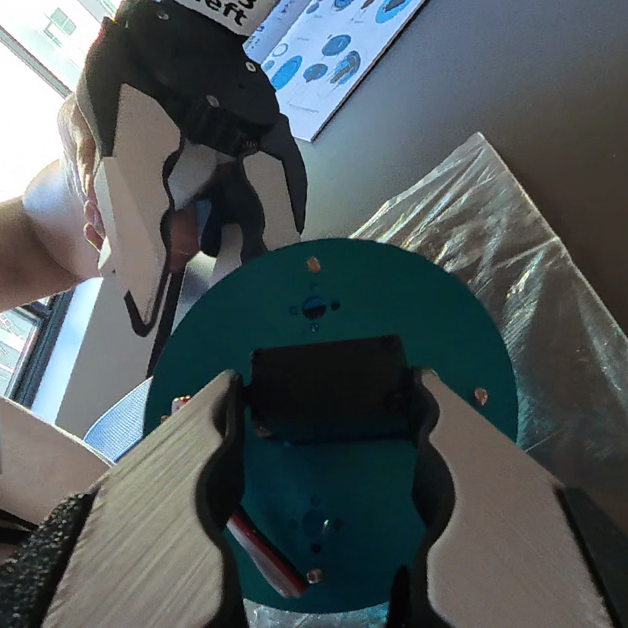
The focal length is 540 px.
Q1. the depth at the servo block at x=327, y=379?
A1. 5.4 in

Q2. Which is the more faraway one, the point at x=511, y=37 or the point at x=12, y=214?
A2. The point at x=12, y=214

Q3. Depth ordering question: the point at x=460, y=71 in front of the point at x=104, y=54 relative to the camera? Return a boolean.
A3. False

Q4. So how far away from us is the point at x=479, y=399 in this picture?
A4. 6.0 in

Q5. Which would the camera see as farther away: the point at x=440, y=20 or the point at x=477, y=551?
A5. The point at x=440, y=20

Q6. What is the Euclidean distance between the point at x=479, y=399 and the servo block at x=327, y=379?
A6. 1.9 in

